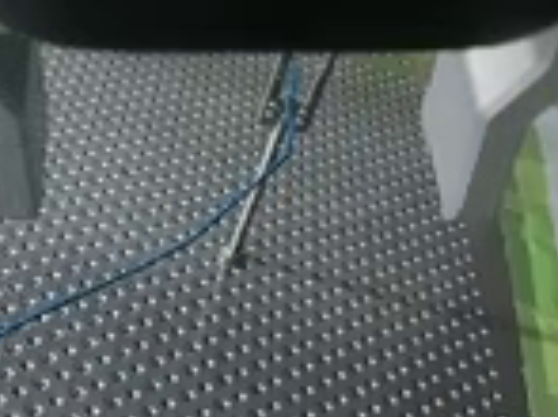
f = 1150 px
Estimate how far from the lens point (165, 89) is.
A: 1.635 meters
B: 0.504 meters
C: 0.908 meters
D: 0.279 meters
C: 0.908 meters
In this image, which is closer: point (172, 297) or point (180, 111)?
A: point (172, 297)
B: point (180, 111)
A: point (172, 297)
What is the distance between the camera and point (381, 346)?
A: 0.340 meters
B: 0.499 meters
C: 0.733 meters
C: 0.733 meters
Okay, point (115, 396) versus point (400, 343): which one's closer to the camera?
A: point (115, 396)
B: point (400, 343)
A: point (115, 396)
